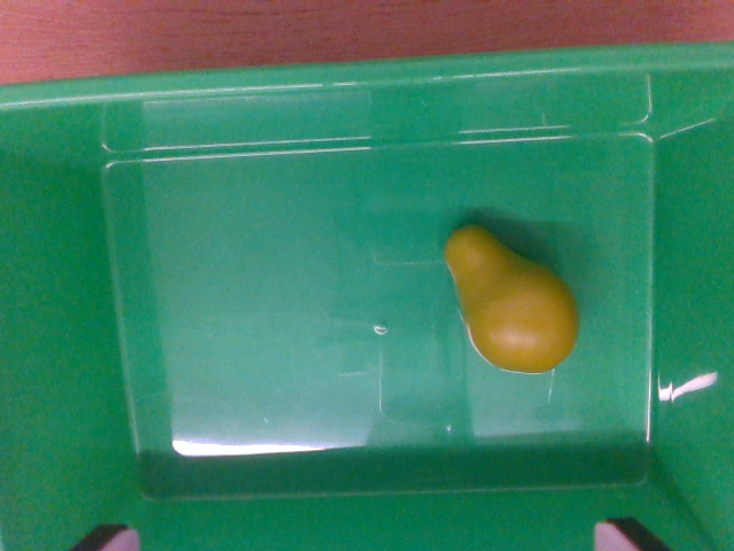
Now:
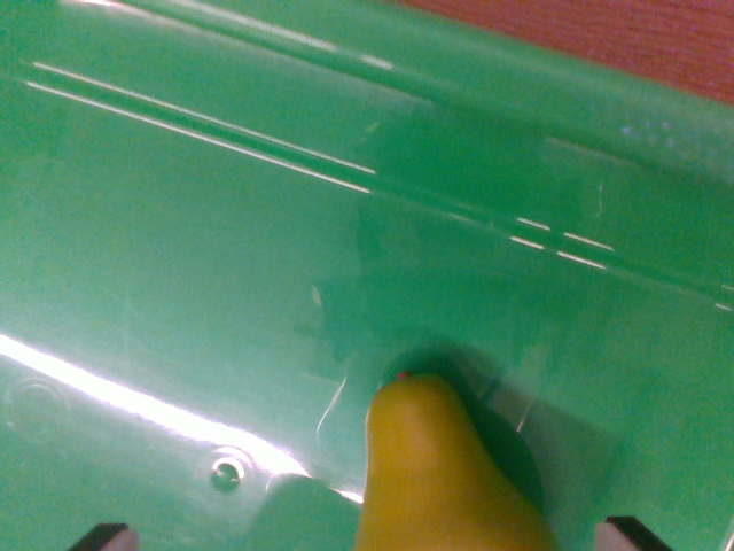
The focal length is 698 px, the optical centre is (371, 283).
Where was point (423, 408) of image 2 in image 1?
[472, 239]
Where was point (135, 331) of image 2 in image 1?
[306, 266]
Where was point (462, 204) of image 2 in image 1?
[453, 133]
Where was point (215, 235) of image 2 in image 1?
[330, 199]
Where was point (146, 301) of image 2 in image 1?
[306, 248]
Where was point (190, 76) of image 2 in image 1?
[289, 120]
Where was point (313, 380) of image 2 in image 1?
[408, 256]
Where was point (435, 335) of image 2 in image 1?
[463, 207]
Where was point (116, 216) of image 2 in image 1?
[275, 209]
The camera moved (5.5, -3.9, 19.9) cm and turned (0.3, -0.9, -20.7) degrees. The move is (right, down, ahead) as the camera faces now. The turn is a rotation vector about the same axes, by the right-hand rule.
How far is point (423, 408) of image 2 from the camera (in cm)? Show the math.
Same point in image 1: (472, 239)
Lens distortion: small
Corrected for the turn = (472, 239) rotated by (-0.3, 0.9, 20.7) degrees = (491, 283)
Shift in y = 283 - 408 = -125 px
Pixels from centre = 283 - 283 = 0 px
Depth = (focal length · move down - pixels from centre · move ahead) / shift = (698 · (-3.9) - 0 · 19.9) / (-125) = (-2722.2 - 0) / (-125) = -2722.2 / (-125) = 21.8 cm
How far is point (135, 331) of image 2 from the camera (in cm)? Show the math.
Same point in image 1: (306, 266)
Lens distortion: small
Corrected for the turn = (306, 266) rotated by (-0.3, 0.9, 20.7) degrees = (326, 250)
Shift in x = 326 - 135 = 191 px
Pixels from centre = 326 - 371 = -45 px
Depth = (focal length · move right - pixels from centre · move ahead) / shift = (698 · 5.5 - (-45) · 19.9) / 191 = (3839 - (-895.5)) / 191 = 4734.5 / 191 = 24.8 cm
